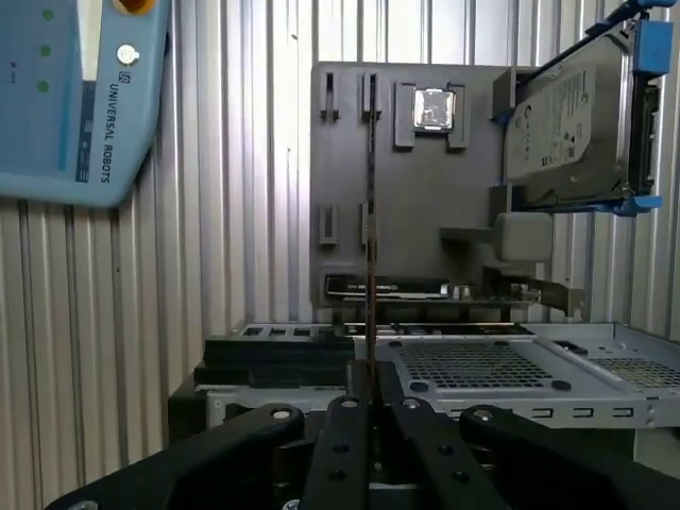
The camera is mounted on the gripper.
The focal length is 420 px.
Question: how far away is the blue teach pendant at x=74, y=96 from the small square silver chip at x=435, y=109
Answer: approx. 0.290 m

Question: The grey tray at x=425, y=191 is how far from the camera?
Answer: approx. 0.367 m

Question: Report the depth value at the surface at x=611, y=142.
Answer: approx. 0.235 m

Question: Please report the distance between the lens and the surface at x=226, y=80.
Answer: approx. 0.360 m

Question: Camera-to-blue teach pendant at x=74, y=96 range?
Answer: approx. 0.327 m

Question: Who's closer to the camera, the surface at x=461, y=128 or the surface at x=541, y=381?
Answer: the surface at x=541, y=381

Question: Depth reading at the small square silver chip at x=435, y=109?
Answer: approx. 0.352 m

